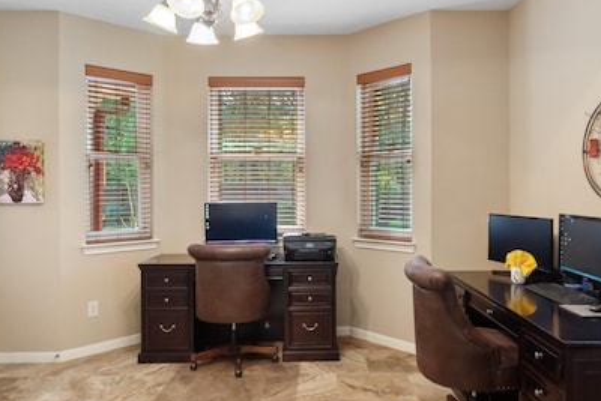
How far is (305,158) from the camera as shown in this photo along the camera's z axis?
13.3 ft

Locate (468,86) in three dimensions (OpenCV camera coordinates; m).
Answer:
(1.36, -0.93, 3.46)

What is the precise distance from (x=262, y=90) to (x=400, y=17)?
139 centimetres

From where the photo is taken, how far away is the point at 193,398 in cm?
296

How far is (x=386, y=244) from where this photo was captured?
3759mm

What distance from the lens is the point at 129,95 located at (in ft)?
13.0

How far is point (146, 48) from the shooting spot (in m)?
3.99

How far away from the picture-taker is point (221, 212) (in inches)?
152

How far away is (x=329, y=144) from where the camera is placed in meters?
4.04

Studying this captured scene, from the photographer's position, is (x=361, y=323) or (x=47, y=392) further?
(x=361, y=323)

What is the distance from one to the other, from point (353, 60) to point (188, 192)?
195 cm

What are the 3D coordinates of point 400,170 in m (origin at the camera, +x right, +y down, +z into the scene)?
(0.87, -0.26, 3.75)

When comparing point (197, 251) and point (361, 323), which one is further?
point (361, 323)

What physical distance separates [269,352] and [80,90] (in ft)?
8.68

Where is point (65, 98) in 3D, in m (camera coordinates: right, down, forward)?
(-1.91, -0.84, 3.62)

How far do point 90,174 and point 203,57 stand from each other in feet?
4.72

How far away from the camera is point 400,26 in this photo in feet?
11.9

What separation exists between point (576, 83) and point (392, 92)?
4.92 ft

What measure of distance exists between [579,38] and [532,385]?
1.99 meters

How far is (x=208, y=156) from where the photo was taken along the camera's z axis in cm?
409
